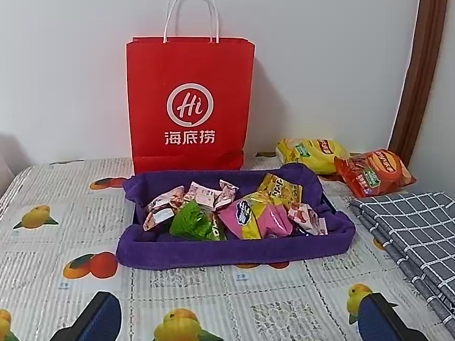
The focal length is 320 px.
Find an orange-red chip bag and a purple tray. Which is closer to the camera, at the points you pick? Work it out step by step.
Orange-red chip bag: pixel (375, 173), depth ≈ 63.6 cm
Purple tray: pixel (140, 249), depth ≈ 40.7 cm
Depths: 40.7 < 63.6
Closer to the camera: purple tray
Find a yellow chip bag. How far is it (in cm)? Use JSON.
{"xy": [317, 154], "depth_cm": 69.1}
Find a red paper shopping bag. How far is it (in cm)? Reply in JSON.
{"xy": [188, 86], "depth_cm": 53.2}
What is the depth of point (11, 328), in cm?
29.8
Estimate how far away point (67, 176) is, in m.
0.61
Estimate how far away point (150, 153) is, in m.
0.59
